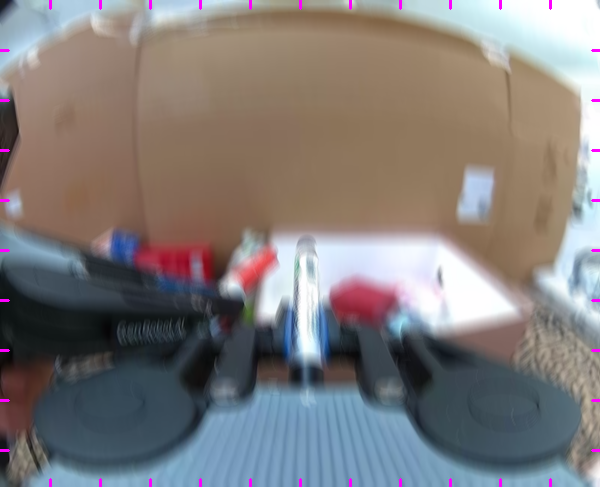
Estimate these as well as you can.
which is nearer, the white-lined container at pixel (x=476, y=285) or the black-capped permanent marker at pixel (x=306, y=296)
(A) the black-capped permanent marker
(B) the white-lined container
A
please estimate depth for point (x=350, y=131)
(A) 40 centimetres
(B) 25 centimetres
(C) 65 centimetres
A
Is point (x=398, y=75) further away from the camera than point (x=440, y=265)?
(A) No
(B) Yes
A
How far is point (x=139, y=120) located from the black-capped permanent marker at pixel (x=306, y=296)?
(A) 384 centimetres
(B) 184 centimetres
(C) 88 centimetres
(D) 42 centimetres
D
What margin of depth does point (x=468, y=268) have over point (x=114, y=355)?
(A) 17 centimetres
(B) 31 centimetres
B
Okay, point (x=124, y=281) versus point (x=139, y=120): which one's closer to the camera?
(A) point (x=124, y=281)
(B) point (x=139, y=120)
A
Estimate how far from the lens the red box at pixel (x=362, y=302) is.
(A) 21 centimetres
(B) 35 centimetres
B
